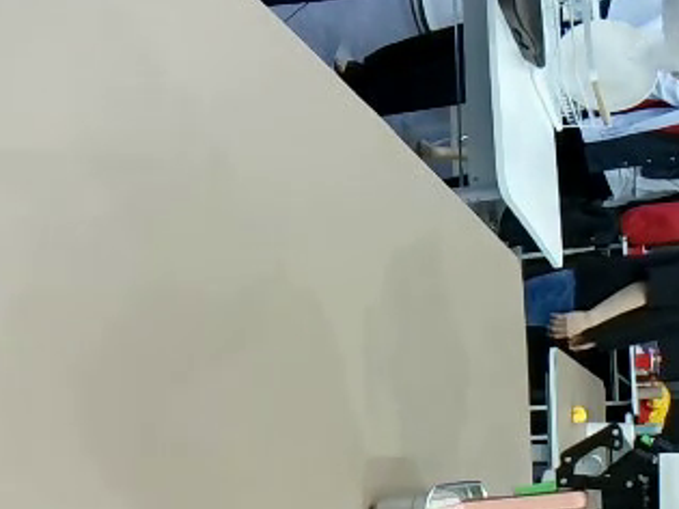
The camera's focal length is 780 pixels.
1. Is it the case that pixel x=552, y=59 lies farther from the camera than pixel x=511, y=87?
Yes.
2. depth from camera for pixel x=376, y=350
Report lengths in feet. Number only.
2.2
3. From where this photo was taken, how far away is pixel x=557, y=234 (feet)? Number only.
5.6
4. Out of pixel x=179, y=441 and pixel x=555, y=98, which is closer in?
pixel x=179, y=441
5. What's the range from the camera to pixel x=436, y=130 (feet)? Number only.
12.6
